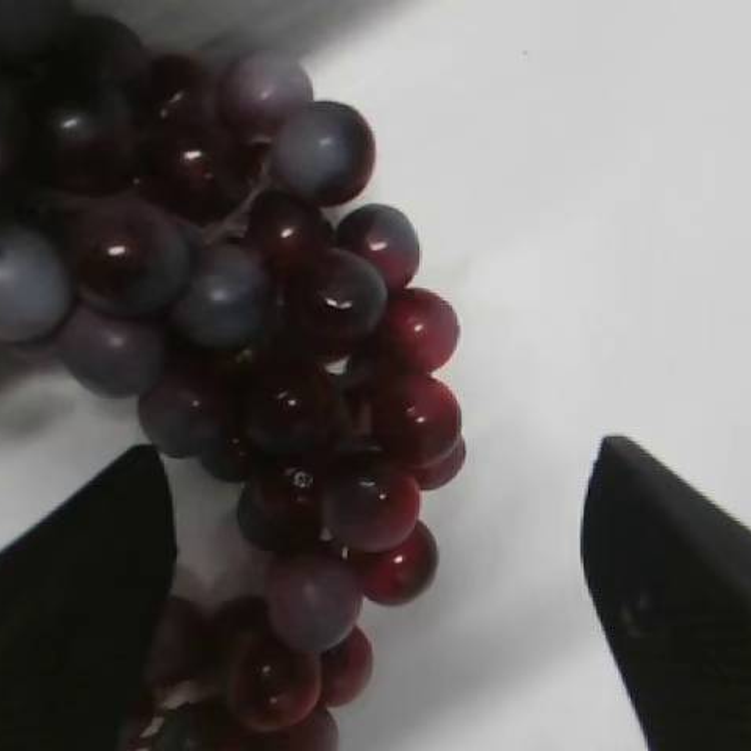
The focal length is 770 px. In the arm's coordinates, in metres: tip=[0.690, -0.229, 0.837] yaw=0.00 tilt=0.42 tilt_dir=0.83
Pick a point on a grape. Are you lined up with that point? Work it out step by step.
Grape: pixel (282, 391)
Where the gripper would land: (378, 500)
Gap right in the picture ≈ -0.015 m
Gap up in the picture ≈ 0.019 m
Picture right, in the arm's axes = (cos(yaw), sin(yaw)) = (cos(0.00), sin(0.00)) = (1.000, 0.000)
Picture up, in the arm's axes = (-sin(yaw), cos(yaw)) = (0.000, 1.000)
Move = gap right · picture right + gap up · picture up = -0.015 · (1.000, 0.000) + 0.019 · (0.000, 1.000) = (-0.015, 0.019) m
Goal = tip + move = (0.690, -0.229) + (-0.015, 0.019) = (0.675, -0.210) m
Length of the move = √((-0.015)² + 0.019²) = 0.024 m
Lined up (within 0.02 m)? 0.024 ≥ 0.02, so no
